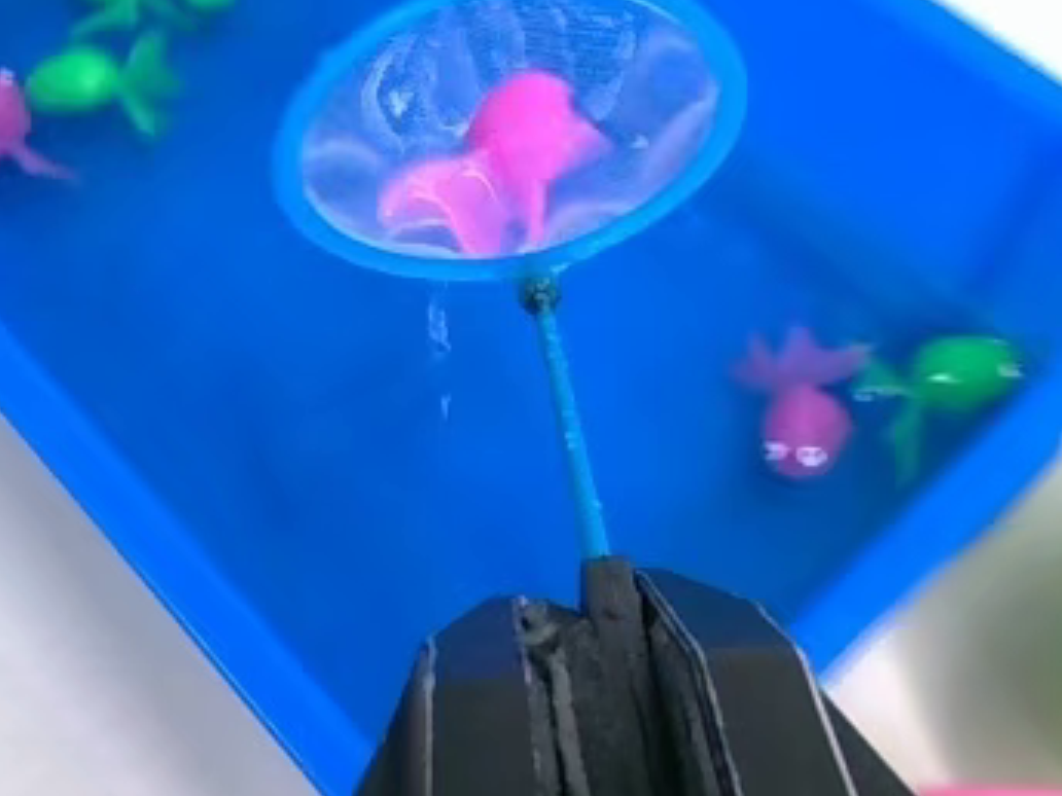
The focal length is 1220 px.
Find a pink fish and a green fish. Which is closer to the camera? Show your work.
Pink fish: pixel (804, 427), depth ~ 25.5 cm
Green fish: pixel (78, 81), depth ~ 30.4 cm
Depths: 25.5 < 30.4
Answer: pink fish
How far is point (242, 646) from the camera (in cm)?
19.3
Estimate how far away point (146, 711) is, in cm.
26.1
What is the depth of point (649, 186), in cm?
19.7
